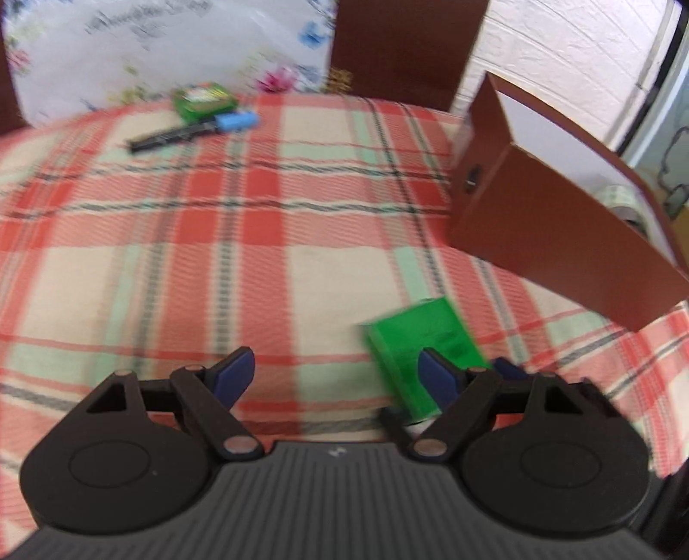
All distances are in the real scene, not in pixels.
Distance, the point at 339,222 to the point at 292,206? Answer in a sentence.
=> Going straight from the point at 339,222 to the point at 292,206 covers 3.7 centimeters.
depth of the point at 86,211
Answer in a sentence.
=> The point at 86,211 lies at roughly 19.6 centimeters from the camera.
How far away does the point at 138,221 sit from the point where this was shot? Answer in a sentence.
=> The point at 138,221 appears at a camera distance of 20.1 centimeters.
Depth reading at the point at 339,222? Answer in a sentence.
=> The distance from the camera to the point at 339,222 comes out to 23.6 centimeters.
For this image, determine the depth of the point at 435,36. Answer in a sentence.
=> The depth of the point at 435,36 is 31.9 centimeters.
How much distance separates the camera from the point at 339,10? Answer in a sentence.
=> The depth of the point at 339,10 is 28.4 centimeters.
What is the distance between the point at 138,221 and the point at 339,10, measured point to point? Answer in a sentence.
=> A string stretched from the point at 138,221 to the point at 339,10 would measure 32.3 centimeters.
